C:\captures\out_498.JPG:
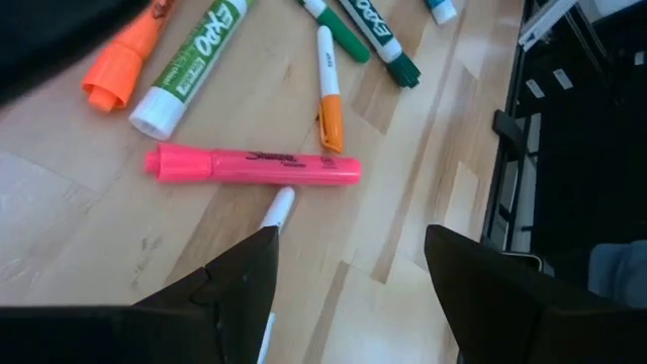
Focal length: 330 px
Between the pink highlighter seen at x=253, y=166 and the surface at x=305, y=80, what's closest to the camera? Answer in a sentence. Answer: The pink highlighter seen at x=253, y=166 is the nearer one.
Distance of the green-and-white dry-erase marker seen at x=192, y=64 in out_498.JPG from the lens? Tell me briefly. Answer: Estimated at 15.7cm.
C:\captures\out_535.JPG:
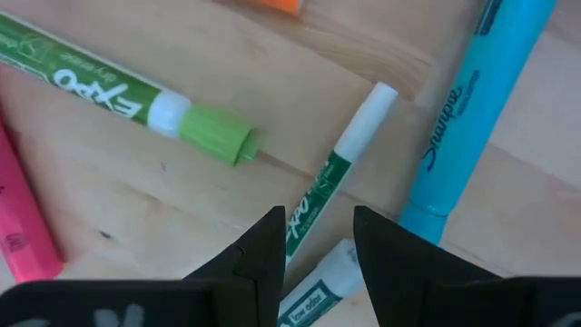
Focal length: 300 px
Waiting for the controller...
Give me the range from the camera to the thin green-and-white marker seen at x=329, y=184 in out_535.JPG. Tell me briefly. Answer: Roughly 11.5cm from the viewpoint.
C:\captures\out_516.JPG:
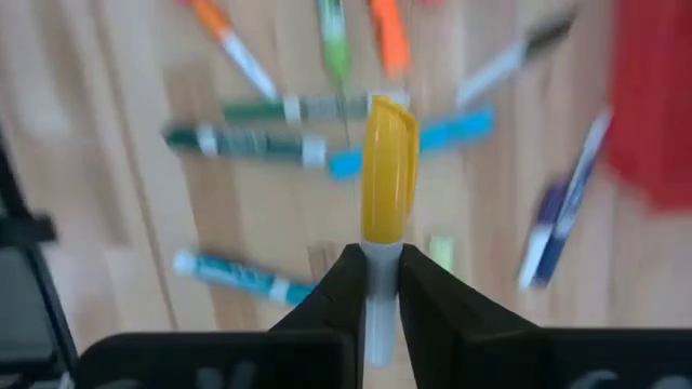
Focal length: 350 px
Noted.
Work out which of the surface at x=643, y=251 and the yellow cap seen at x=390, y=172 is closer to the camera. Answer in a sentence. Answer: The nearer one is the yellow cap seen at x=390, y=172.
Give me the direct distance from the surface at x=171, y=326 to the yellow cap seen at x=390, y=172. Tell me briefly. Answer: Best guess: 30.0cm.
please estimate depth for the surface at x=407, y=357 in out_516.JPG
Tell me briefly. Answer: Roughly 30.2cm.
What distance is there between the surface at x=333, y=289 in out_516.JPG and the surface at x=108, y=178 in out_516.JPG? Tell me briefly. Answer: About 27.7cm.
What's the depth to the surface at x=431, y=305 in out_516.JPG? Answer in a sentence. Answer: I'd estimate 7.2cm.
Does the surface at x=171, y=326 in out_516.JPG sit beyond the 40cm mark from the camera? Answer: nope
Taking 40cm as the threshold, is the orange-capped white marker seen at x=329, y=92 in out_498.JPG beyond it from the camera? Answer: nope
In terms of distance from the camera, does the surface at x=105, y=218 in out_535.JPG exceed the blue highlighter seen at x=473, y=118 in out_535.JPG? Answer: yep
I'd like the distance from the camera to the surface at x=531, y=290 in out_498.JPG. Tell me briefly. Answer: Somewhere near 6.4cm.
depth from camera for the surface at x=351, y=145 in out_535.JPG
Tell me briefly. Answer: Depth: 11.2cm.
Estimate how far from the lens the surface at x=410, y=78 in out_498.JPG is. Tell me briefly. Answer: Estimated at 25.6cm.
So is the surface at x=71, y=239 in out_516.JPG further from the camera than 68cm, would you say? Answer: nope
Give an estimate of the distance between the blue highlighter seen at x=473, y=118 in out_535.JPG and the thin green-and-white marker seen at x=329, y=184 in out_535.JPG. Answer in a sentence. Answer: It's about 5.4cm.
